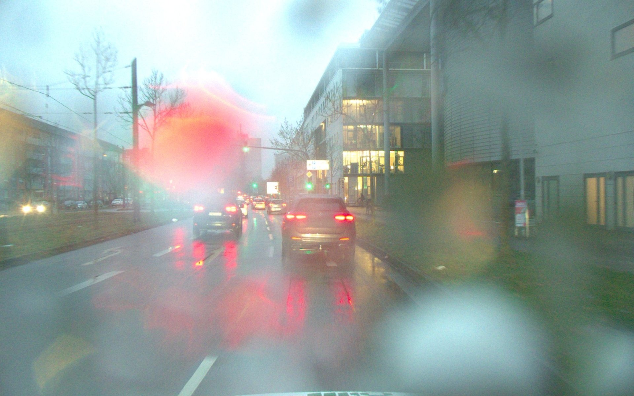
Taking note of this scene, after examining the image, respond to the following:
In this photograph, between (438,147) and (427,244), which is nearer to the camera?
(427,244)

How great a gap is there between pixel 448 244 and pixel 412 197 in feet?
102

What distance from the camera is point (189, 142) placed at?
158 ft

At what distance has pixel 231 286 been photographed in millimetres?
9409

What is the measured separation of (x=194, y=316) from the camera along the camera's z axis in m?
7.06

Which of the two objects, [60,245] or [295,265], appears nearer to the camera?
[295,265]

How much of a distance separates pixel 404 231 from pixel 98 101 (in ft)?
45.6

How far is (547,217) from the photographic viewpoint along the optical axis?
2534cm

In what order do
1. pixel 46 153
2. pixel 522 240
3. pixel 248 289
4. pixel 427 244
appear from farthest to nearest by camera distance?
pixel 46 153
pixel 522 240
pixel 427 244
pixel 248 289

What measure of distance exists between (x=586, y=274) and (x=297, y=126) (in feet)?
127

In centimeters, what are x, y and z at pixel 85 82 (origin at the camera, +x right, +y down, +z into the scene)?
(-1018, -461, 2292)

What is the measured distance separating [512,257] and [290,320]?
16.5ft

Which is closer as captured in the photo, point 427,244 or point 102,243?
point 427,244

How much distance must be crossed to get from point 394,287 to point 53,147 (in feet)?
143

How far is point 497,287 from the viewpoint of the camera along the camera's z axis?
7.92 metres

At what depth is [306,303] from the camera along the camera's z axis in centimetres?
1212

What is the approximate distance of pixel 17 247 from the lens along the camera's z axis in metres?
14.1

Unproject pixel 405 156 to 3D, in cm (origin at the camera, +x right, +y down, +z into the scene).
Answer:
(1194, -522, 7640)

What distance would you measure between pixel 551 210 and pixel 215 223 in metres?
15.6

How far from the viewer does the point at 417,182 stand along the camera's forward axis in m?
55.9

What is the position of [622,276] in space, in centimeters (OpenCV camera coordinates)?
(487, 126, 863)

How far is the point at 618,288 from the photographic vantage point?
763 centimetres

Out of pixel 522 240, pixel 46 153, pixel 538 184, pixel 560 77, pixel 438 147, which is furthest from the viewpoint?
pixel 46 153
